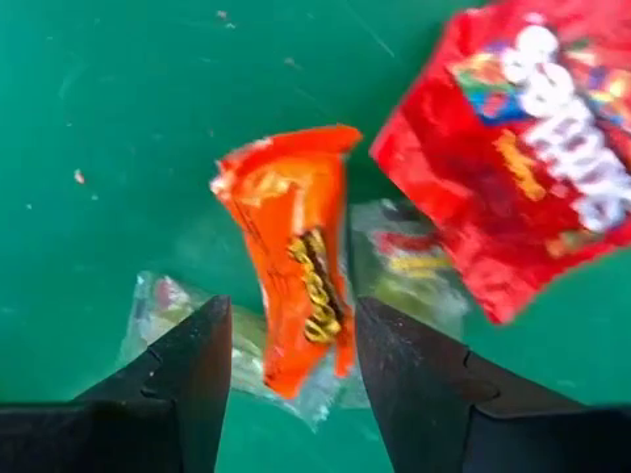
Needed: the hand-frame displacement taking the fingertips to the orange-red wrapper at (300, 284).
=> 0.1cm right, 0.7cm up and 0.4cm forward
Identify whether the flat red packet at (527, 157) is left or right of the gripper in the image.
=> right
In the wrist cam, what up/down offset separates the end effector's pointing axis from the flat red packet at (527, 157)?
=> 4.0cm up
